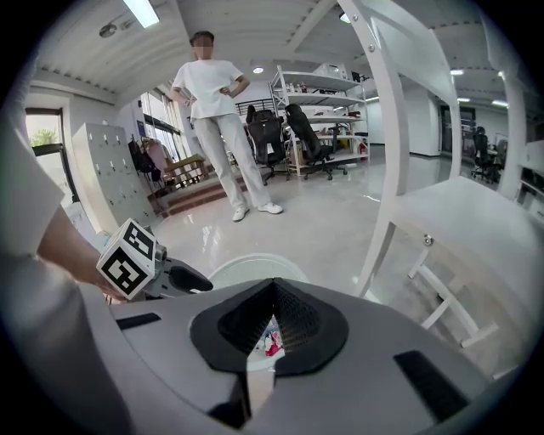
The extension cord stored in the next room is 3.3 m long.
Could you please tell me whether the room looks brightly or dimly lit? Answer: The room looks brightly lit, with daylight from the windows and lights on the ceiling.
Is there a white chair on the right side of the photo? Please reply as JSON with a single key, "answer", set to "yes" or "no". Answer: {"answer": "yes"}
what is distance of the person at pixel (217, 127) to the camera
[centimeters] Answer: 82.4 centimetres.
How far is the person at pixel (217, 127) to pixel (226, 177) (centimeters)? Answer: 41.3 centimetres.
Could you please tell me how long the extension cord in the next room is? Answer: The extension cord in the next room is 3.3 m long.
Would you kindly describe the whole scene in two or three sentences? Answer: This is a wide-angle view of a bright indoor room with a shiny pale floor, seen from just above a dark-tipped gripper. A person in a white T-shirt and light trousers stands with hands on hips, in front of office chairs and a white shelving unit. A white chair is on the right, and pale lockers and windows are on the left.
